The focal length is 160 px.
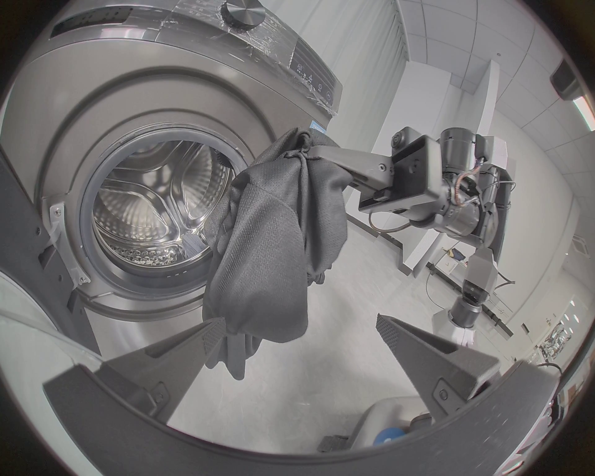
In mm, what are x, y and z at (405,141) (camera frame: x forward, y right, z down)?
(116, 99, -88)

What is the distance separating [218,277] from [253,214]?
57 millimetres

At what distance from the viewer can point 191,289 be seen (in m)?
0.310

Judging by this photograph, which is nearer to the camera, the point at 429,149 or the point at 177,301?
the point at 429,149

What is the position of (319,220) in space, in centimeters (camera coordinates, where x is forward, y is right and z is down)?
(11.6, 1.6, -1.3)

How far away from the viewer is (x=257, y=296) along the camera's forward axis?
122 mm

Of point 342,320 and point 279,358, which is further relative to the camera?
point 342,320

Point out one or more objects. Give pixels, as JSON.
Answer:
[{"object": "cloth", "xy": [272, 247]}]

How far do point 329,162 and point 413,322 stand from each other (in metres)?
1.357

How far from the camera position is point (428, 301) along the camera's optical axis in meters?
1.295

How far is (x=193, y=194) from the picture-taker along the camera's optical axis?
1.573ft

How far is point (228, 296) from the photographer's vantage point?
0.390 feet

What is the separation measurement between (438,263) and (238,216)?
2907 mm

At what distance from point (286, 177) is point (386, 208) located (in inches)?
4.26

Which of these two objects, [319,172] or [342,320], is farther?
[342,320]

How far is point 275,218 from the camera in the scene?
114 mm

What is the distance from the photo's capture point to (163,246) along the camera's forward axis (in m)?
0.459

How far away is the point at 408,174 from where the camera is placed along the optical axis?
11.1cm
